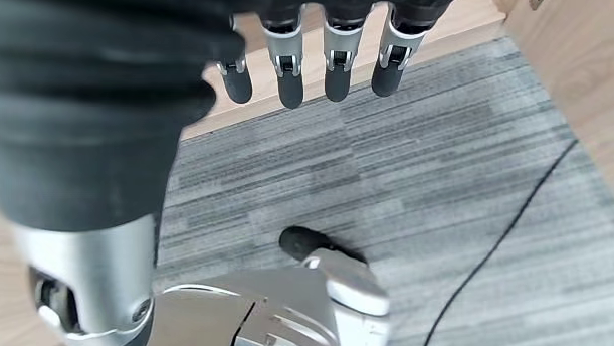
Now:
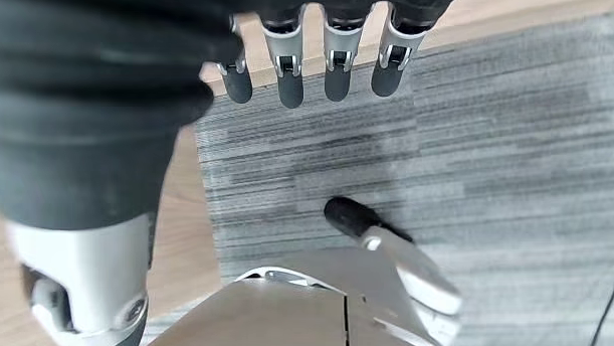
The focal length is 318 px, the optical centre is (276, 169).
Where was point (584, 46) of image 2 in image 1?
[482, 69]
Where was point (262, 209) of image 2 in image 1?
[220, 249]
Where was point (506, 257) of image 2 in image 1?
[449, 263]
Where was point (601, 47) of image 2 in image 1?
[496, 68]
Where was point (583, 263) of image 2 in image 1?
[515, 258]
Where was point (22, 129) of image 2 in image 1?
on the gripper
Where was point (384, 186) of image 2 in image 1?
[332, 211]
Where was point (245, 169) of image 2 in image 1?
[199, 212]
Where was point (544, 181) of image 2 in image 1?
[468, 189]
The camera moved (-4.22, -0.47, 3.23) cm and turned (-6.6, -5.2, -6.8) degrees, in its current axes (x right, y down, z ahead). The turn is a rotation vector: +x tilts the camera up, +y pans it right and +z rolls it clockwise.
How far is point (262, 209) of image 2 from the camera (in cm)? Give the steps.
In image 1: (220, 249)
Lens distortion: small
Corrected for the turn = (220, 249) rotated by (6.6, 5.2, 6.8) degrees = (244, 205)
Parallax in x = 244 − 262 = -18 px
Pixels from centre = 244 − 276 = -32 px
Depth = (focal length × move right − pixels from centre × move ahead) ÷ parallax = (318 × (-4.22) − (-32) × 3.23) ÷ (-18) = (-1341.96 − (-103.36)) ÷ (-18) = -1238.6 ÷ (-18) = 68.8 cm
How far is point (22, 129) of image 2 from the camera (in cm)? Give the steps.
In image 1: it moves with the camera, so can't triangulate
Depth ≈ 4.8 cm
